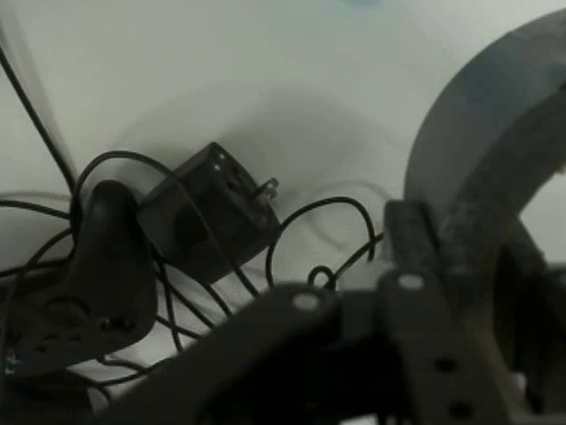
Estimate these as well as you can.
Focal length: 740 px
Seen from the camera, in which direction would pushing the boxy black plug sideways never bring it nearer to the black game controller: left or right?
Right.
Going straight to the boxy black plug from the black game controller, does the wrist move toward the image's right or left side?
Right.
